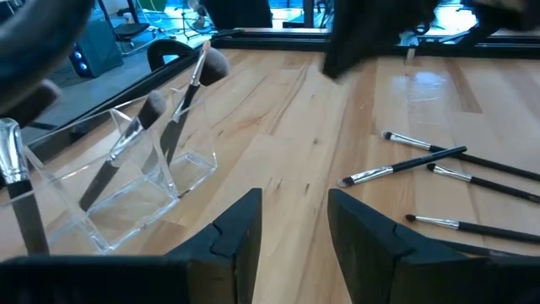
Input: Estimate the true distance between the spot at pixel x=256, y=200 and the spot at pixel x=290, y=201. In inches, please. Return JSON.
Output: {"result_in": 6.1}
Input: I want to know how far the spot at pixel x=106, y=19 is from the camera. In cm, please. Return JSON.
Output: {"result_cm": 297.8}
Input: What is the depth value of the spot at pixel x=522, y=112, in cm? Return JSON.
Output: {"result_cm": 33.4}
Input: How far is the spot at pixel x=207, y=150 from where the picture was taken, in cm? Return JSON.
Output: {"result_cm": 31.5}
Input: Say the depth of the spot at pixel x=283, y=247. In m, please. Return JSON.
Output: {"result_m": 0.209}
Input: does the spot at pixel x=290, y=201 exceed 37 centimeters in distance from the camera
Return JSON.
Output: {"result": false}
